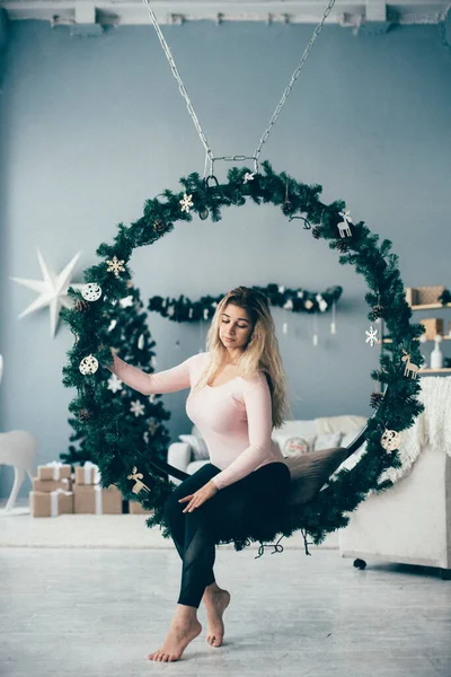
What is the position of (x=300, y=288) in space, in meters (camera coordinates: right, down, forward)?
(0.65, -0.43, 7.01)

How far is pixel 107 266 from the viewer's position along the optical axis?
2.88 m

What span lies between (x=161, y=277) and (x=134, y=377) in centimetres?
430

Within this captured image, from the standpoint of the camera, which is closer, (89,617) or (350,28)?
(89,617)

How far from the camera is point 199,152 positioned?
723 cm

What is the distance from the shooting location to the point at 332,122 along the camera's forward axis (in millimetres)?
7219

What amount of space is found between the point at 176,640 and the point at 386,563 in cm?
185

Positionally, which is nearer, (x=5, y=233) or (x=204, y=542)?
(x=204, y=542)

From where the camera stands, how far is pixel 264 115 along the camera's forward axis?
23.7ft

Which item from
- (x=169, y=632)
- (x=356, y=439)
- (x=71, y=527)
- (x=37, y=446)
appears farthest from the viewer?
(x=37, y=446)

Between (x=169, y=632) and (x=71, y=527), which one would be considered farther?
(x=71, y=527)

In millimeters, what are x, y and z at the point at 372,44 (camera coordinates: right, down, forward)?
(1321, -2637, 7277)

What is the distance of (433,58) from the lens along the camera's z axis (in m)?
7.27

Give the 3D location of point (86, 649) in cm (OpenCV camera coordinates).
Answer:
(-44, 98, 256)

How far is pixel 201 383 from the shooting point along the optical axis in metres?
2.77

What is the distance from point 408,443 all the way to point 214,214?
4.90 feet

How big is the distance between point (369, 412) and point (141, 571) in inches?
141

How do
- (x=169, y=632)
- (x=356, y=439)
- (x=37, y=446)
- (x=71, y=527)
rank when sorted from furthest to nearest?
(x=37, y=446) > (x=71, y=527) > (x=356, y=439) > (x=169, y=632)

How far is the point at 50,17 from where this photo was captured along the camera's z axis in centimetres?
728

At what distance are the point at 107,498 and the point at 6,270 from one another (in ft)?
7.93

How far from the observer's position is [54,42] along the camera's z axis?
730 cm

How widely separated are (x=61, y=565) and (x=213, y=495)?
5.85 feet

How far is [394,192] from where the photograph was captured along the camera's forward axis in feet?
23.5
